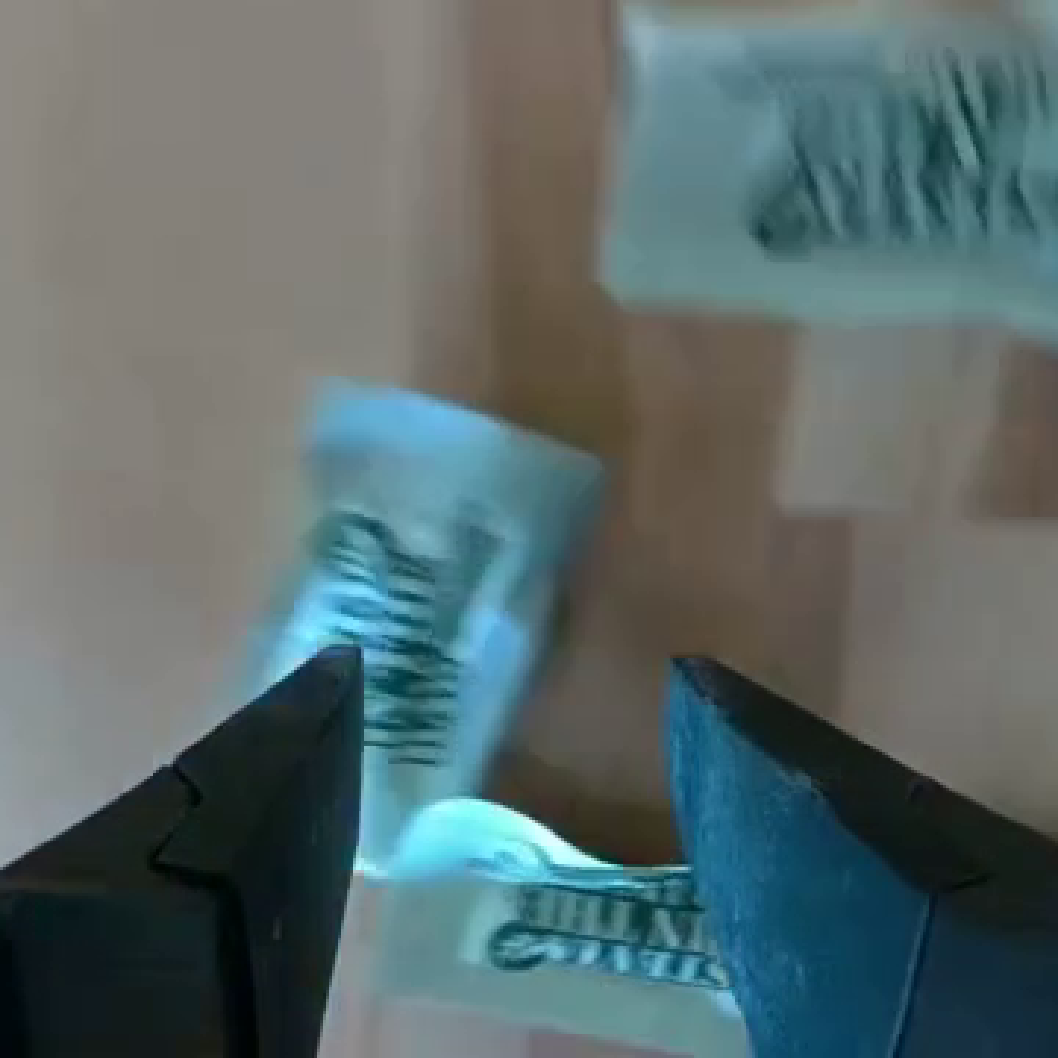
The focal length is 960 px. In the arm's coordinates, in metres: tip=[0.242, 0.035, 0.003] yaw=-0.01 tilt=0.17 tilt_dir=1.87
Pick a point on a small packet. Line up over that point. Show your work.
Small packet: at (451, 495)
Going straight down, the gripper lands at: (526, 670)
Error right in the picture ≈ -0.009 m
Error up in the picture ≈ 0.023 m
Picture right, in the arm's axes = (cos(yaw), sin(yaw)) = (cos(-0.01), sin(-0.01)) = (1.000, -0.010)
Picture up, in the arm's axes = (-sin(yaw), cos(yaw)) = (0.010, 1.000)
Move = error right × picture right + error up × picture up = -0.009 × (1.000, -0.010) + 0.023 × (0.010, 1.000) = (-0.009, 0.023) m
New position = tip + move = (0.242, 0.035) + (-0.009, 0.023) = (0.233, 0.058) m
Length of the move = √((-0.009)² + 0.023²) = 0.025 m
Lined up to begin with (within 0.02 m)? 0.025 ≥ 0.02, so no
